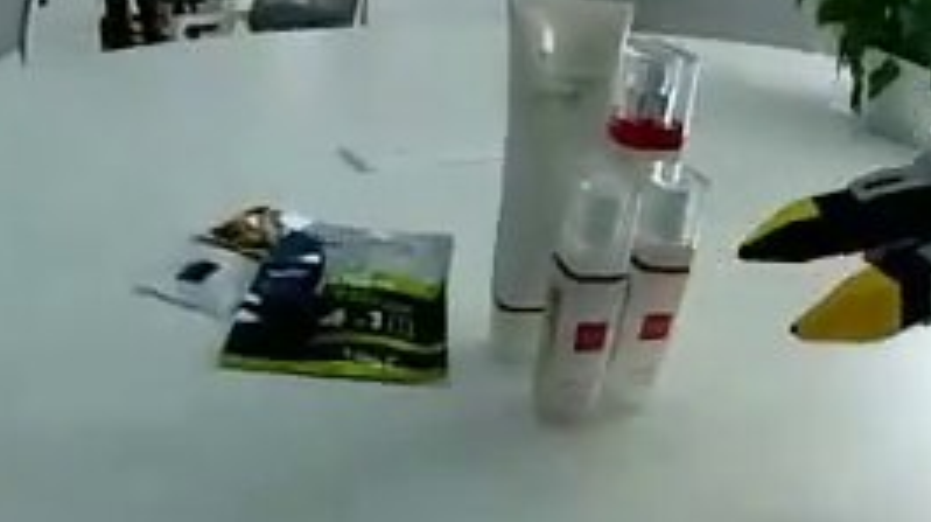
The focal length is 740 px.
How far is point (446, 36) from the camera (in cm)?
105.9
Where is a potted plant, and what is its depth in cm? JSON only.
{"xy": [894, 19], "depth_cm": 82.8}
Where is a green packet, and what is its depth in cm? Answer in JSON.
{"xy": [344, 299], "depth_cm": 41.8}
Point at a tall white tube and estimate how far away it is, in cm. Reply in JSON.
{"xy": [568, 36], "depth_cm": 29.3}
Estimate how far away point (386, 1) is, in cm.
271.1
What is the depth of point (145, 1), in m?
2.897
